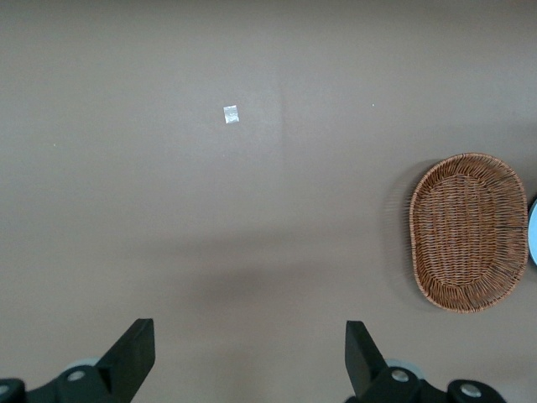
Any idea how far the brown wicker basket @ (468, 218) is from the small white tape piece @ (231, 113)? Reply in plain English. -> Straight-line distance, the brown wicker basket @ (468, 218) to the small white tape piece @ (231, 113): 0.497 m.
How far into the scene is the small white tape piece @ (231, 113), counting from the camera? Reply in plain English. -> The small white tape piece @ (231, 113) is at a depth of 0.585 m.
